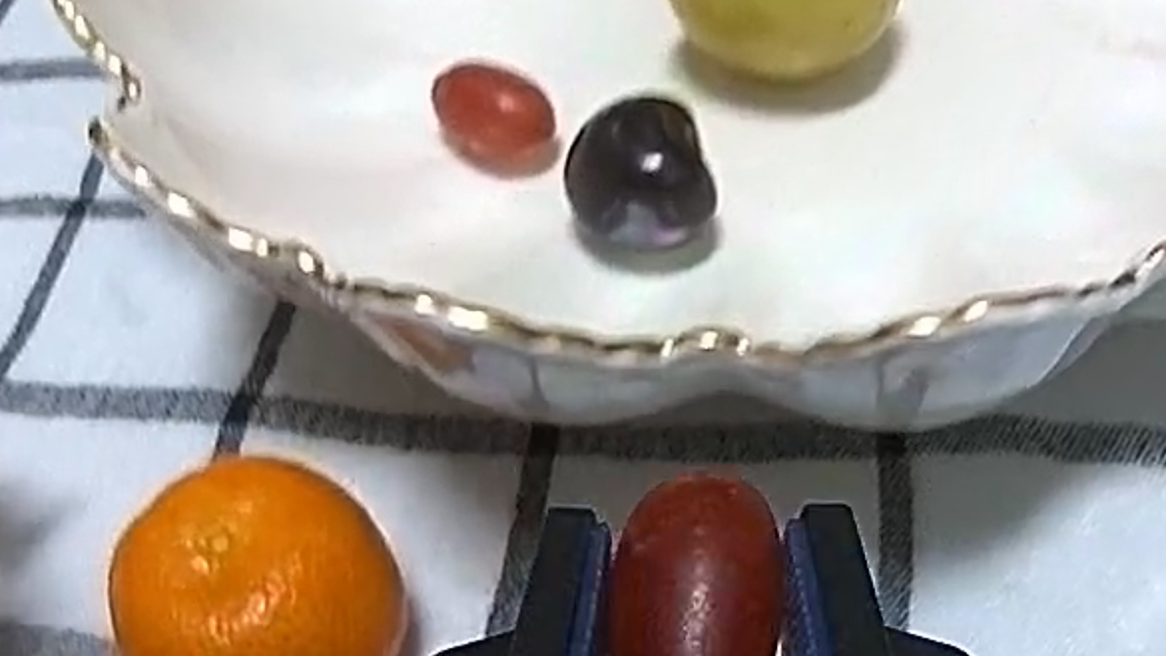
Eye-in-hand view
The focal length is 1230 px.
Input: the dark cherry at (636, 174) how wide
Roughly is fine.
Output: 1 in
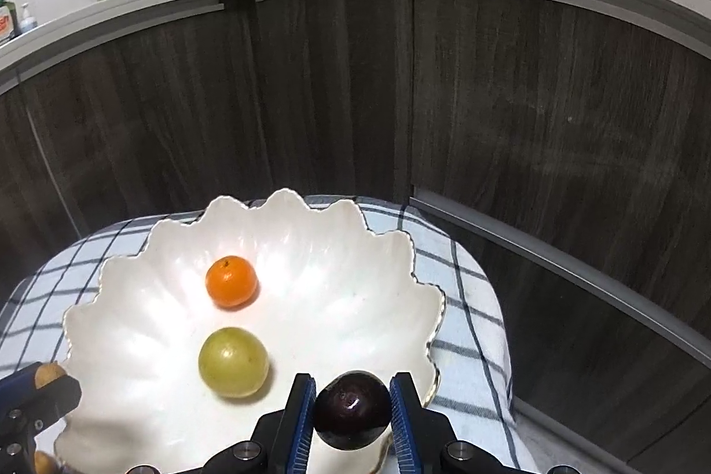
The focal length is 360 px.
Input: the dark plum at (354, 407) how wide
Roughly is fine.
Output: 1 in
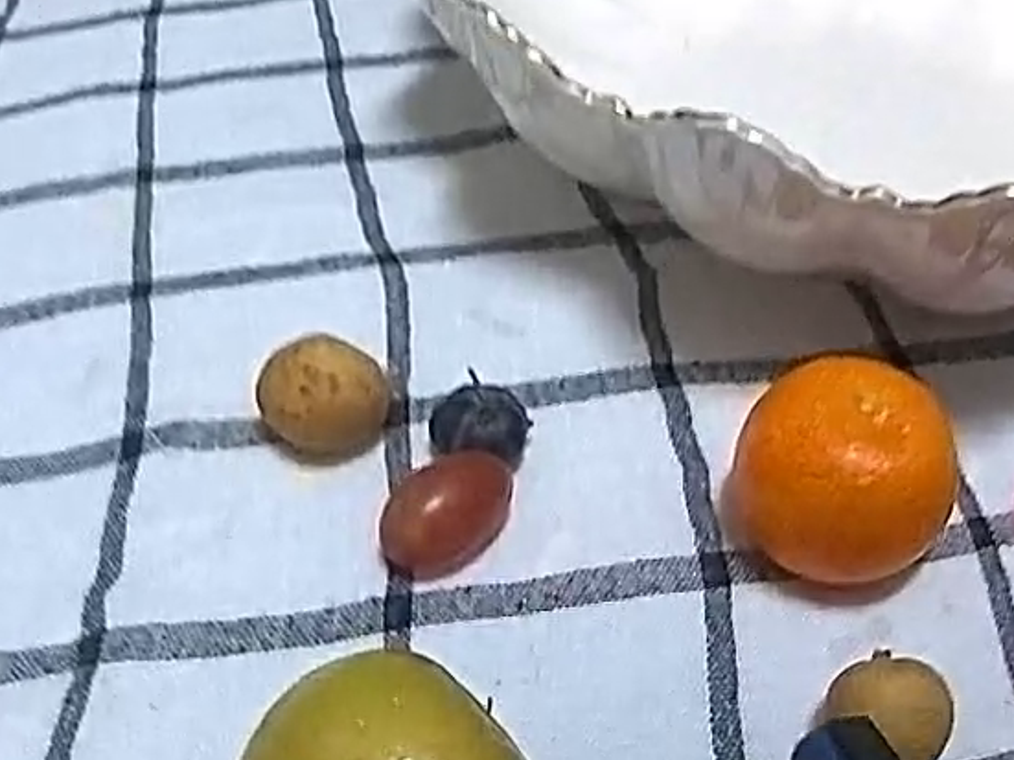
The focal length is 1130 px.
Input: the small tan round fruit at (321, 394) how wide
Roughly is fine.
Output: 1 in
